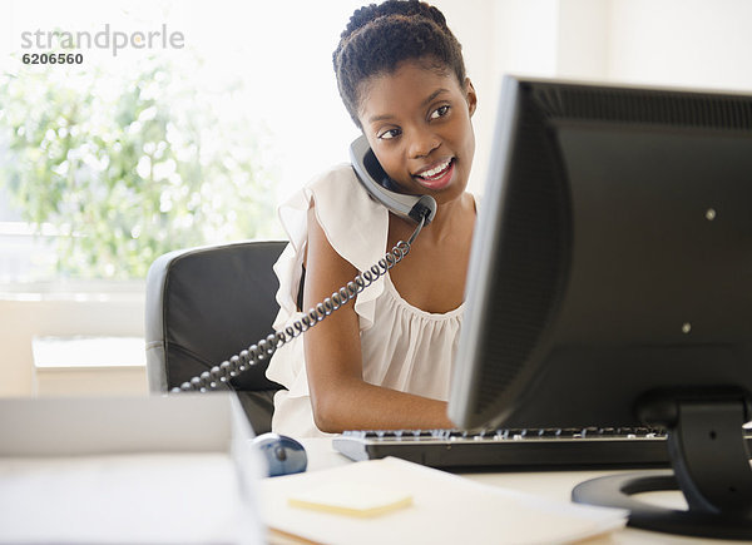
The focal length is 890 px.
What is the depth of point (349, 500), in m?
0.704
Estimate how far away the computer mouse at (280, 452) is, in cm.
88.9
